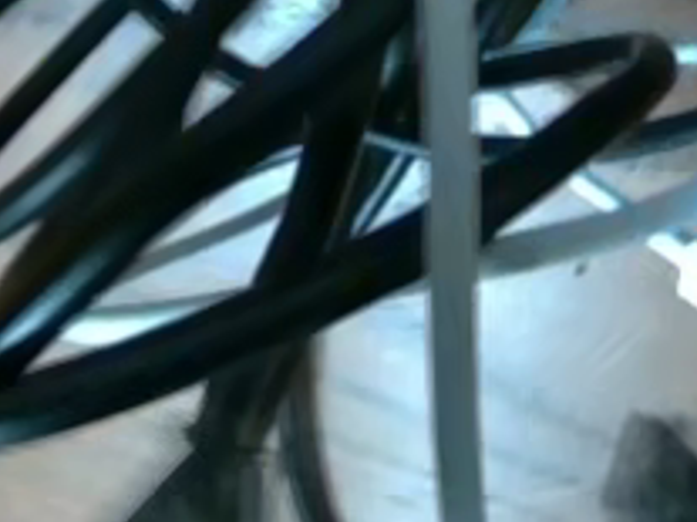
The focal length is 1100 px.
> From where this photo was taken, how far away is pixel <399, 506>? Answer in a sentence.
Pixel <399, 506> sits about 22.4 cm away.
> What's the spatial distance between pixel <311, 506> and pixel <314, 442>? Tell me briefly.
About 1.8 cm apart.
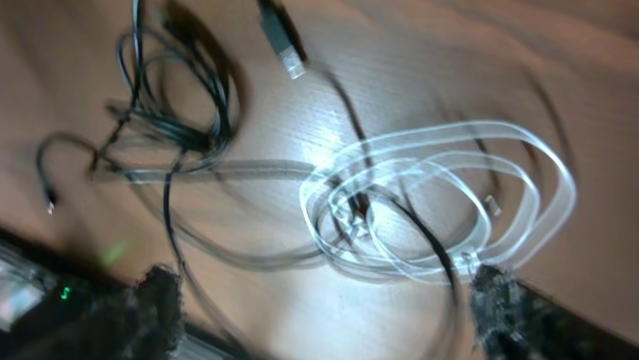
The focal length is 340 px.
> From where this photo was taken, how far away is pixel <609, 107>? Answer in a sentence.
Pixel <609, 107> sits about 17.5 cm away.
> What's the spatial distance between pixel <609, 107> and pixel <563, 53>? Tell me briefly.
About 3.8 cm apart.
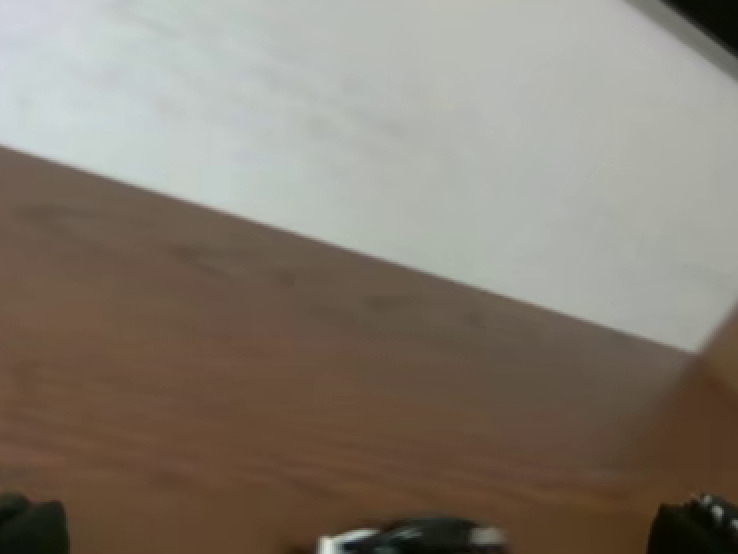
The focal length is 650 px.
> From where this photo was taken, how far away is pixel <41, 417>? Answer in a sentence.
Pixel <41, 417> sits about 33.1 cm away.
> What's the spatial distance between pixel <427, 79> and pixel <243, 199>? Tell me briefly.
About 21.7 cm apart.
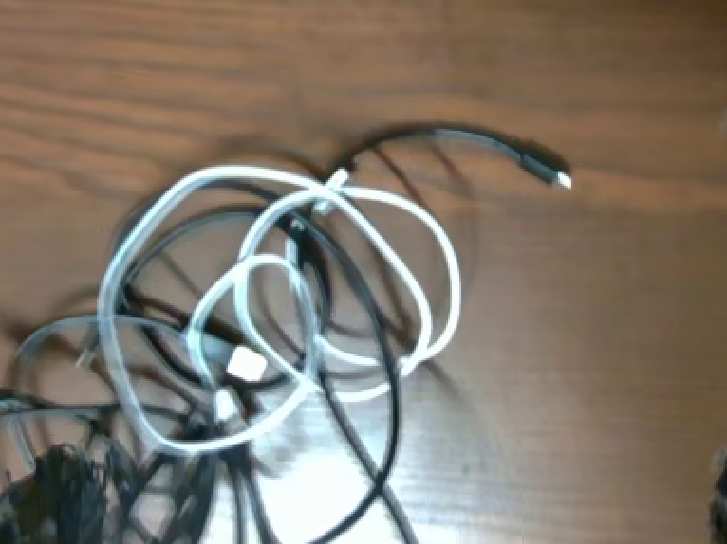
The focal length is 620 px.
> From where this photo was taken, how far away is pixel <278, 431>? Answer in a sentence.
Pixel <278, 431> sits about 31.0 cm away.
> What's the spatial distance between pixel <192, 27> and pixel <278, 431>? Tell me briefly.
About 19.7 cm apart.
